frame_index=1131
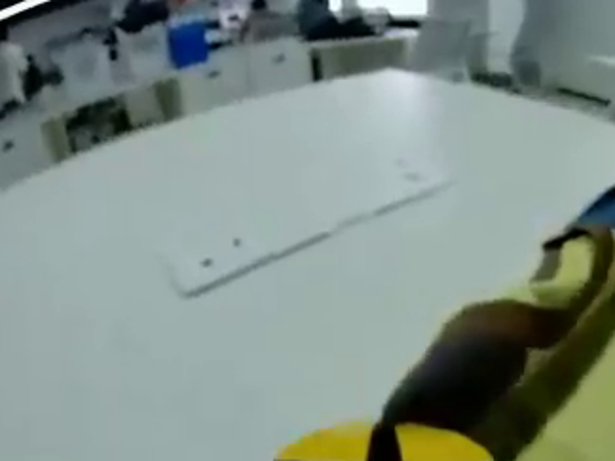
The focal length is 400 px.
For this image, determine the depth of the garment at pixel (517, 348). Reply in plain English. Measured from the camera, the garment at pixel (517, 348) is 12.5 cm away.
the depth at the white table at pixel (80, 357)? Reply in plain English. The white table at pixel (80, 357) is at a depth of 24.4 cm.
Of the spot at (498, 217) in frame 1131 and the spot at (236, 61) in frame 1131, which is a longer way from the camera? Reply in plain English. Comparing how far the spot at (498, 217) in frame 1131 and the spot at (236, 61) in frame 1131 are from the camera, the farther is the spot at (236, 61) in frame 1131.
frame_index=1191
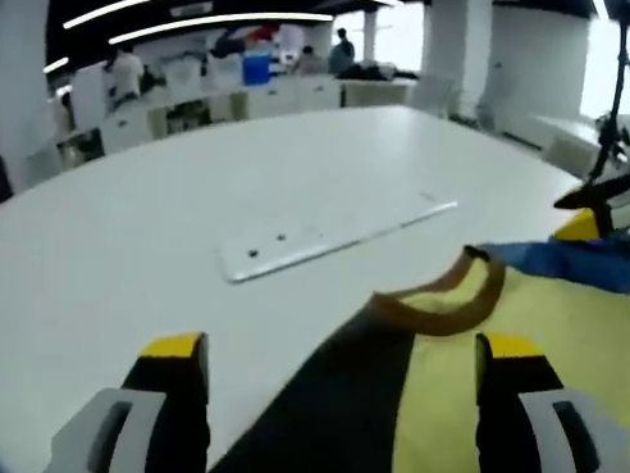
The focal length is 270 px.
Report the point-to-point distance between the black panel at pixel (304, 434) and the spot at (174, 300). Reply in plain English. The Euclidean distance from the black panel at pixel (304, 434) to the spot at (174, 300) measures 15.0 cm.
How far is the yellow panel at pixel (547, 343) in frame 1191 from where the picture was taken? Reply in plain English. The depth at the yellow panel at pixel (547, 343) in frame 1191 is 13.9 cm.
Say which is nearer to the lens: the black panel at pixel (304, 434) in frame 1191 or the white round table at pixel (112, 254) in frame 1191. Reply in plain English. Weighing the black panel at pixel (304, 434) in frame 1191 against the white round table at pixel (112, 254) in frame 1191 for camera distance, the nearer is the black panel.
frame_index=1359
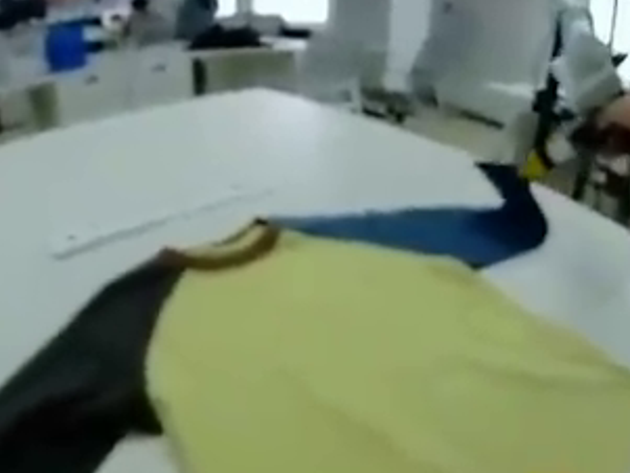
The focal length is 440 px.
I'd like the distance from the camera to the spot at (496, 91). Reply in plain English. In camera coordinates, the spot at (496, 91) has a depth of 215.3 cm.
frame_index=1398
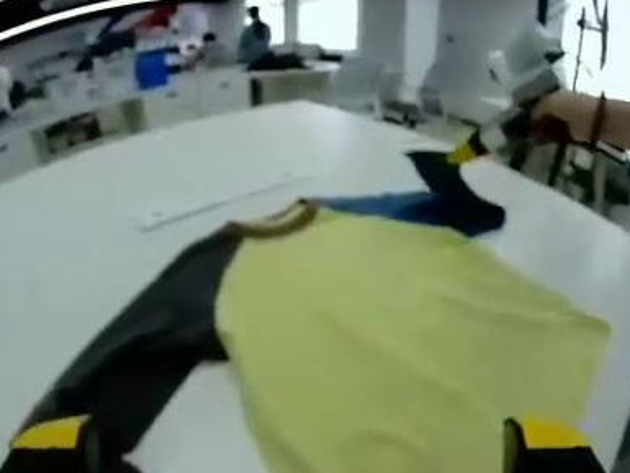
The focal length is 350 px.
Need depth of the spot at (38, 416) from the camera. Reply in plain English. The range from the camera to the spot at (38, 416) is 18.5 cm.
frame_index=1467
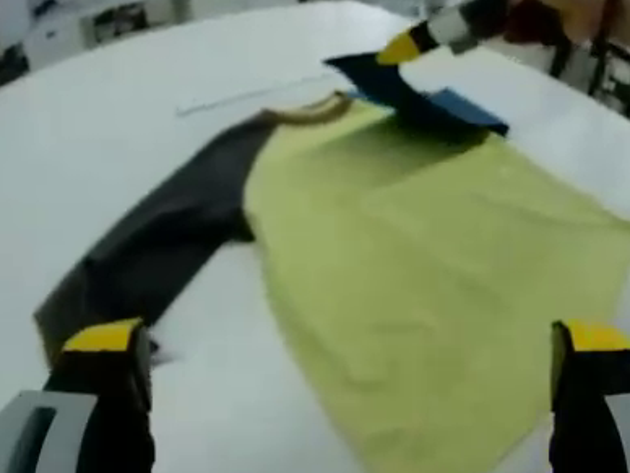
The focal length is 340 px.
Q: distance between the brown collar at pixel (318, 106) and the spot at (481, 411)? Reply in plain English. From the brown collar at pixel (318, 106) to the spot at (481, 411) it is 38.9 cm.
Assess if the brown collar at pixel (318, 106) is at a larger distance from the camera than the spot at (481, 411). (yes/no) Yes
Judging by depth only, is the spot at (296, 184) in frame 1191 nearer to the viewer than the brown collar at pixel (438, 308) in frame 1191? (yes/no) No
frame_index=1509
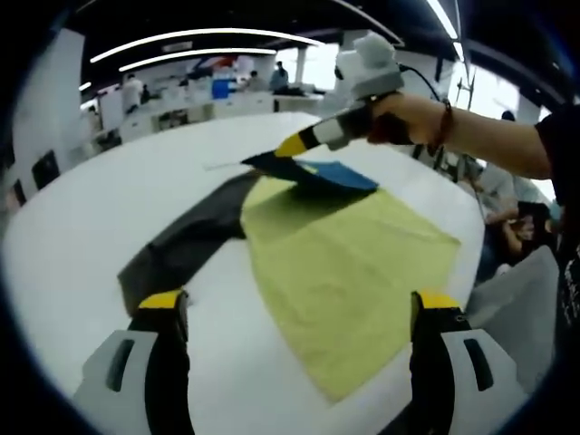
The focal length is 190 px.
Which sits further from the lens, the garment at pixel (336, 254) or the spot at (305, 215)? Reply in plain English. For the spot at (305, 215) versus the garment at pixel (336, 254), the deeper object is the spot at (305, 215).
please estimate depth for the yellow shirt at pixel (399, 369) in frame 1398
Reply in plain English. The depth at the yellow shirt at pixel (399, 369) in frame 1398 is 25.8 cm.
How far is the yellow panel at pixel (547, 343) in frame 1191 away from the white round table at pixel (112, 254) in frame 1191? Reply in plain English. The direct distance between the yellow panel at pixel (547, 343) in frame 1191 and the white round table at pixel (112, 254) in frame 1191 works out to 43.0 cm.
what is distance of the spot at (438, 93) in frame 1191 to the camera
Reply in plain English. The spot at (438, 93) in frame 1191 is at a depth of 199.5 cm.
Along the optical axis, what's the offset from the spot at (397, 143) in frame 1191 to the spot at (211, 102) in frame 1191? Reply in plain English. The depth gap between the spot at (397, 143) in frame 1191 and the farther spot at (211, 102) in frame 1191 is 326.7 cm.
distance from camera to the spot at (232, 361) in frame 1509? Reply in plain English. The camera is separated from the spot at (232, 361) in frame 1509 by 13.8 cm.
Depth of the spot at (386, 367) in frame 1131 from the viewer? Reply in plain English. From the lens, the spot at (386, 367) in frame 1131 is about 21.0 cm away.
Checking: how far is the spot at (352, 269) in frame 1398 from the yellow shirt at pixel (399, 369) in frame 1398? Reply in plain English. Straight-line distance, the spot at (352, 269) in frame 1398 to the yellow shirt at pixel (399, 369) in frame 1398: 13.1 cm.
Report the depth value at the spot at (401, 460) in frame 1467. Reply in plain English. From the lens, the spot at (401, 460) in frame 1467 is about 16.6 cm away.
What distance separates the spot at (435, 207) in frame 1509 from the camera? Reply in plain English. The distance between the lens and the spot at (435, 207) in frame 1509 is 39.6 cm.
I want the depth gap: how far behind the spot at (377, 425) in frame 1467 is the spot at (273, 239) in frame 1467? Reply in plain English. Relative to the camera, the spot at (273, 239) in frame 1467 is deeper than the spot at (377, 425) in frame 1467 by 9.6 cm.
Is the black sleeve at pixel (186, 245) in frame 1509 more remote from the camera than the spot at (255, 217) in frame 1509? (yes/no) No
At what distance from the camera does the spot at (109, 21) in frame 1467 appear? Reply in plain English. Along the camera's viewing axis, the spot at (109, 21) in frame 1467 is 328.5 cm out.
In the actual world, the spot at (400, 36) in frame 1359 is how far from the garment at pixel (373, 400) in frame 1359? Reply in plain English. A string stretched from the spot at (400, 36) in frame 1359 to the garment at pixel (373, 400) in frame 1359 would measure 439.8 cm.
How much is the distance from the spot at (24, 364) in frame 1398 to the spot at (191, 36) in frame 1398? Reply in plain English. Between the spot at (24, 364) in frame 1398 and the spot at (191, 36) in frame 1398, the distance is 659.5 cm.
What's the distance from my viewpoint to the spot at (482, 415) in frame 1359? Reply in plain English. The spot at (482, 415) in frame 1359 appears at a camera distance of 27.7 cm.
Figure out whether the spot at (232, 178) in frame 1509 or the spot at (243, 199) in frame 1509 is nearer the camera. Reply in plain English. Between the spot at (243, 199) in frame 1509 and the spot at (232, 178) in frame 1509, the one more in the foreground is the spot at (243, 199) in frame 1509.
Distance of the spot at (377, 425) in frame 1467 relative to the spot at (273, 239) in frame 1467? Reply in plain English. The straight-line distance between the spot at (273, 239) in frame 1467 and the spot at (377, 425) in frame 1467 is 16.1 cm.
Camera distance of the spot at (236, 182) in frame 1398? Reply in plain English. The image puts the spot at (236, 182) in frame 1398 at a depth of 56.7 cm.
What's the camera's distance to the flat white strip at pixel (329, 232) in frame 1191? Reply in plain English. The distance from the camera to the flat white strip at pixel (329, 232) in frame 1191 is 27.8 cm.
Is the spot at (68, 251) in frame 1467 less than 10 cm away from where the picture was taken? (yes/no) No
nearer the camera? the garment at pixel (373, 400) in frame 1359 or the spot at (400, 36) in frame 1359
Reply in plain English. Looking at the garment at pixel (373, 400) in frame 1359 and the spot at (400, 36) in frame 1359, what sits nearer the lens is the garment at pixel (373, 400) in frame 1359.
